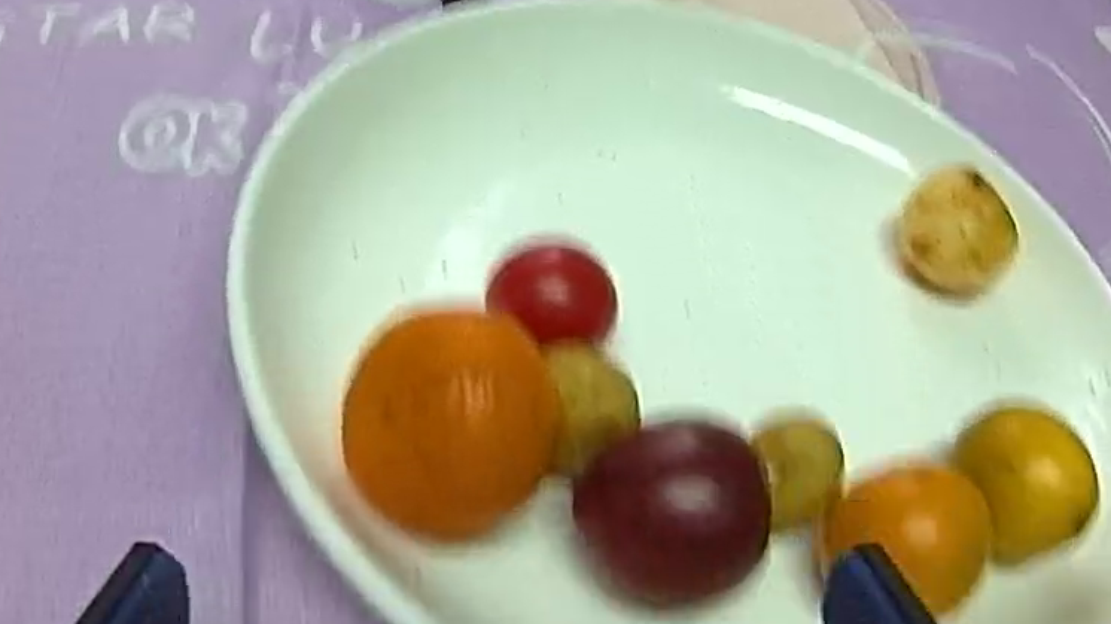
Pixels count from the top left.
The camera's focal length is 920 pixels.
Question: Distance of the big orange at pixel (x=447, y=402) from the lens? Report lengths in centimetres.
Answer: ~16.2 cm

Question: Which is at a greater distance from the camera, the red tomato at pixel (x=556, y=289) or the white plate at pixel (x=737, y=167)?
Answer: the white plate

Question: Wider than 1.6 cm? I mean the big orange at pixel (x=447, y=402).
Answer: yes

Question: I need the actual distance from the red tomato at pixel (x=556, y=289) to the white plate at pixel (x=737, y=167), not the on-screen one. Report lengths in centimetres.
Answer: ~11.2 cm

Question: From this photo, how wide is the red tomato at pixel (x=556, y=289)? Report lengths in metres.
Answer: ~0.029 m

